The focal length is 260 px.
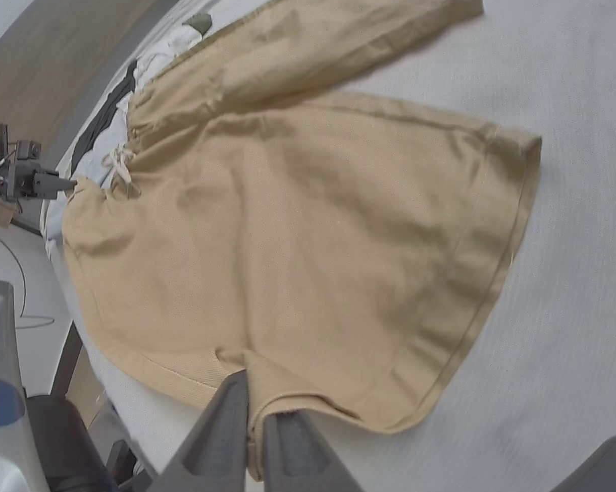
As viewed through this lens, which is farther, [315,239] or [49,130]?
[49,130]

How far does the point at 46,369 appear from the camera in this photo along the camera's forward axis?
0.730 metres

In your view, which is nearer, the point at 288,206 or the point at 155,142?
the point at 288,206

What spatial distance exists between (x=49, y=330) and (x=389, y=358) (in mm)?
1316

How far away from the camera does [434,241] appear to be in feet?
0.394

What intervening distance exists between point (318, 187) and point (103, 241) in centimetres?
22.0

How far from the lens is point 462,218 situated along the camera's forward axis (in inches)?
4.58

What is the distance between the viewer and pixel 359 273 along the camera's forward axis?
0.133 metres

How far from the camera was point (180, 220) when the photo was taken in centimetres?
20.0

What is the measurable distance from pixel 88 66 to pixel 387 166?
1152mm

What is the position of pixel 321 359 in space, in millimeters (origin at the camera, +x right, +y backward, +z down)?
(8, -124, 55)

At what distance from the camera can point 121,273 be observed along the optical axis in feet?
0.648

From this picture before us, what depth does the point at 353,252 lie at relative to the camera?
0.138 m

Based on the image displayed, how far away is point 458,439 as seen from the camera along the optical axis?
0.290 feet

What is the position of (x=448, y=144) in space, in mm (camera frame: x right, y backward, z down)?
(78, -131, -53)

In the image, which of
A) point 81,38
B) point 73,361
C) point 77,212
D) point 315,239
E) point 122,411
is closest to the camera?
point 315,239

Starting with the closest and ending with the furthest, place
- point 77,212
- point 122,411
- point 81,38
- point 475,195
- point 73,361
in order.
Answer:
point 475,195 → point 122,411 → point 77,212 → point 81,38 → point 73,361

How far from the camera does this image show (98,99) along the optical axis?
2.270 ft

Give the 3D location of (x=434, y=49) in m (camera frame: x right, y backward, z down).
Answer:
(0.094, -0.149, -0.132)

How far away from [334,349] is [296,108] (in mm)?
172

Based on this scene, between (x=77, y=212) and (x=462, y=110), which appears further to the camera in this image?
(x=77, y=212)

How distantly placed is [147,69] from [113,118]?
13.1cm

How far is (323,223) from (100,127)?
23.36 inches
